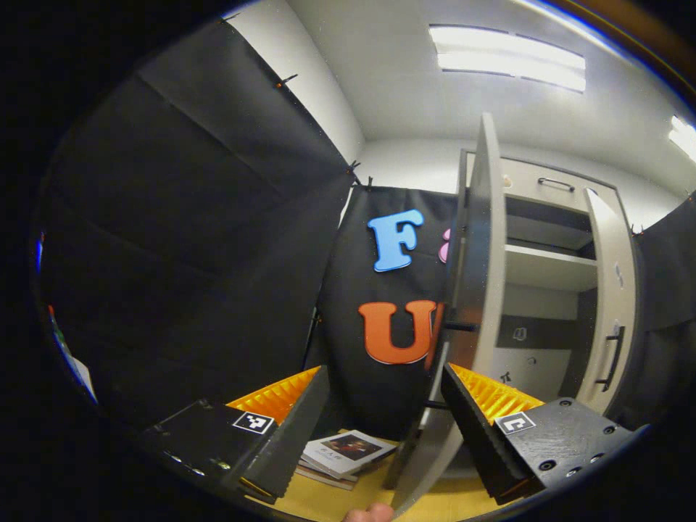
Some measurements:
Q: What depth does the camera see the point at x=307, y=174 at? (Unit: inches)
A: 35.0 in.
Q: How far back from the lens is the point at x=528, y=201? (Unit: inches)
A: 16.8 in.
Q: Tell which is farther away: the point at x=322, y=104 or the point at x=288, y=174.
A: The point at x=322, y=104.
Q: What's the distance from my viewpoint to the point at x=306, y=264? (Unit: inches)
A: 35.7 in.
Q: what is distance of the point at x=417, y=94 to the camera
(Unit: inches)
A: 58.4 in.
